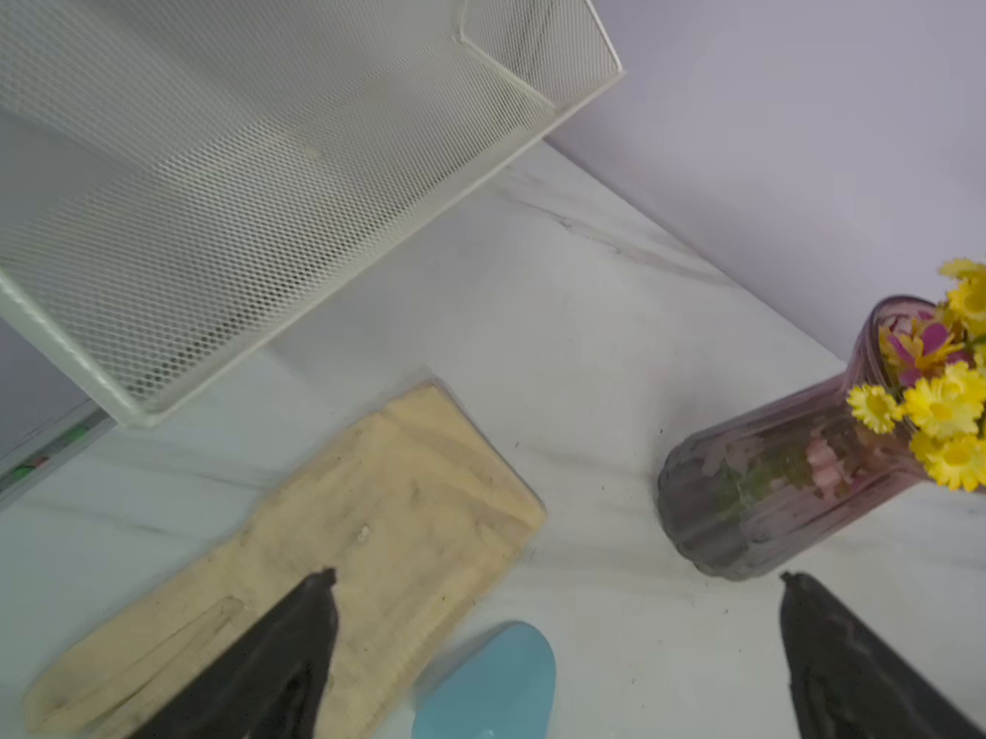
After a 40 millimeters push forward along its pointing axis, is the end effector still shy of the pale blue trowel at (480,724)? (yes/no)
yes

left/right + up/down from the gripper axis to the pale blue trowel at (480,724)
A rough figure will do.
left: 4 centimeters, down: 20 centimeters

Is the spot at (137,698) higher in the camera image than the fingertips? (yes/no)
no

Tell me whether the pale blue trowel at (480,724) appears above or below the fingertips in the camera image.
below

